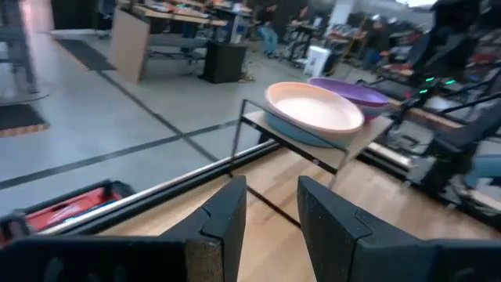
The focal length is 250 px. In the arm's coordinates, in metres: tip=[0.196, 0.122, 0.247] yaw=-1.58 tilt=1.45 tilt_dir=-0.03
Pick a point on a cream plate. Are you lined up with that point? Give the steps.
Cream plate: at (314, 109)
Spot straight below the gripper: below the picture
Offset right in the picture: about 0.126 m
Offset up in the picture: about 0.375 m
Picture right, in the arm's axes = (cos(yaw), sin(yaw)) = (cos(-1.58), sin(-1.58)) = (-0.009, -1.000)
Picture up, in the arm's axes = (-sin(yaw), cos(yaw)) = (1.000, -0.009)
Move = offset right * picture right + offset up * picture up = 0.126 * (-0.009, -1.000) + 0.375 * (1.000, -0.009) = (0.374, -0.129) m
New position = tip + move = (0.196, 0.122) + (0.374, -0.129) = (0.570, -0.007) m
Distance to move = sqrt(0.374^2 + (-0.129)^2) = 0.396 m
Lined up (within 0.02 m)? 0.396 >= 0.02, so no
